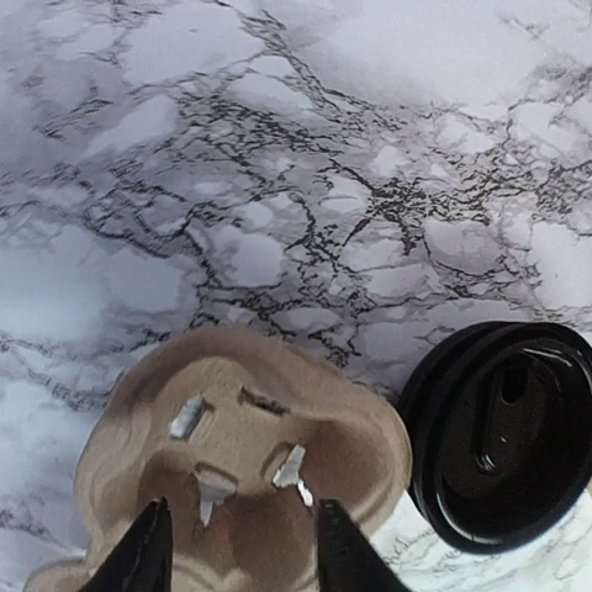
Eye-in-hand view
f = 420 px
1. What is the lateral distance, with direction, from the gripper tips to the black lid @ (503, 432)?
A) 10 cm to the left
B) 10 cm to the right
B)
